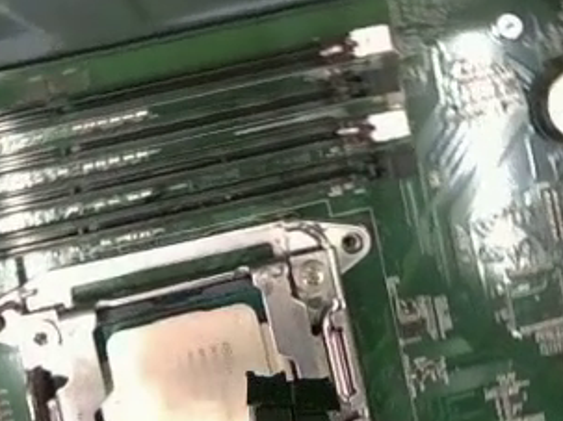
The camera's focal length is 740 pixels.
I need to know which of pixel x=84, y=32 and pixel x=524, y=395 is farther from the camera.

Pixel x=524, y=395 is deeper.

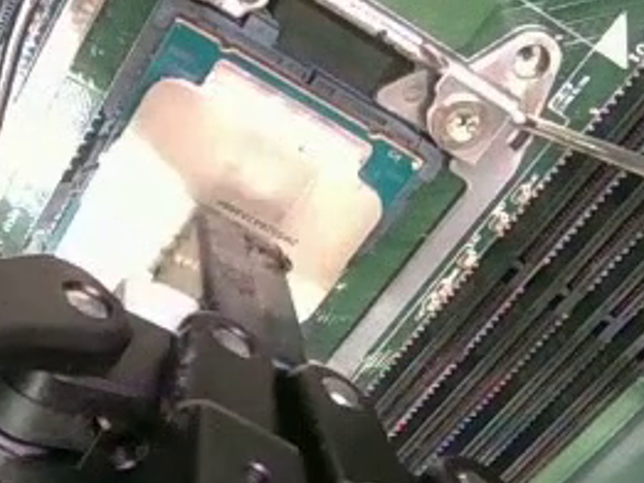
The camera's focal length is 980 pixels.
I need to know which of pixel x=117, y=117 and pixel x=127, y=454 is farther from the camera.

Pixel x=117, y=117 is deeper.

